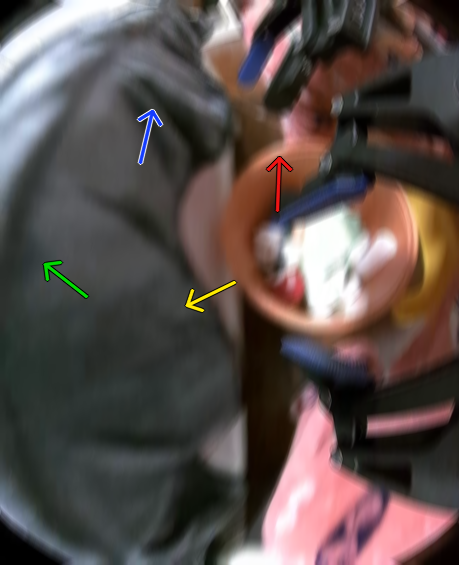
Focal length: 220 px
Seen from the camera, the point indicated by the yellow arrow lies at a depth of 16.7 cm.
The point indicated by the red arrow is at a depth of 24.8 cm.
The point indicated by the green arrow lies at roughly 6.0 cm from the camera.
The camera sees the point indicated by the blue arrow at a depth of 12.2 cm.
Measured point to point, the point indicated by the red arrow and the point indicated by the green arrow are 27.8 cm apart.
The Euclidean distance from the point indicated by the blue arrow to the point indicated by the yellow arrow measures 15.9 cm.
